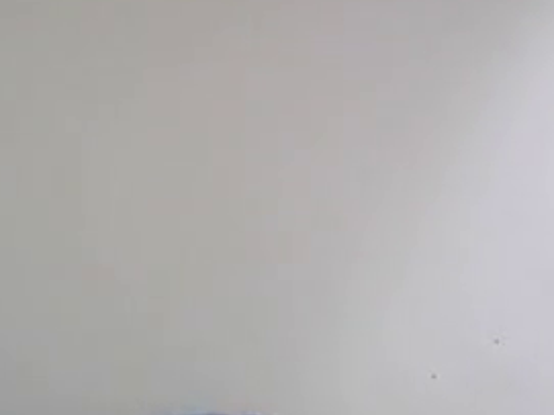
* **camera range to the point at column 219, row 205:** 551 millimeters
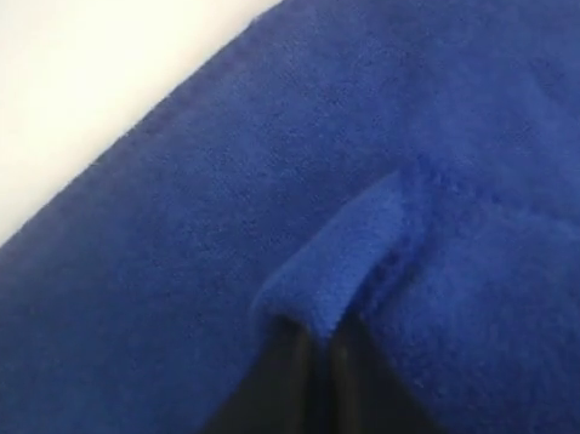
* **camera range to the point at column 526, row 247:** 138 millimeters
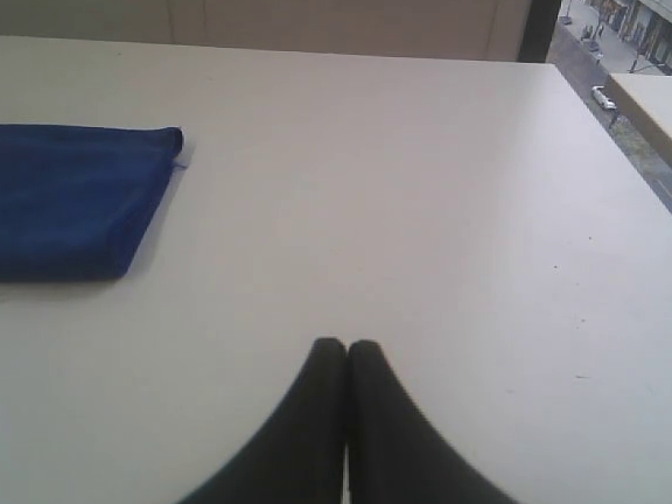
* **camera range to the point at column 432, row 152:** 518 millimeters
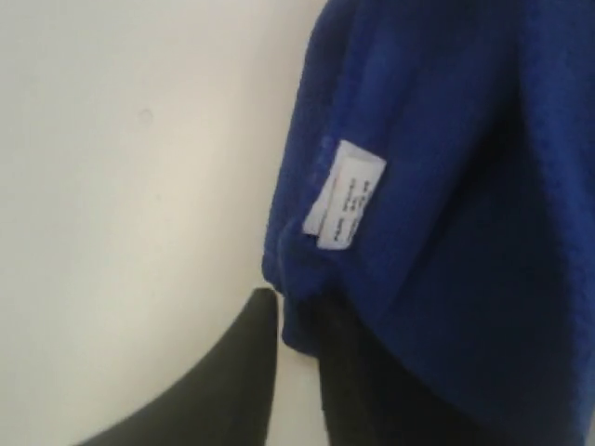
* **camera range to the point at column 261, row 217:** 153 millimeters
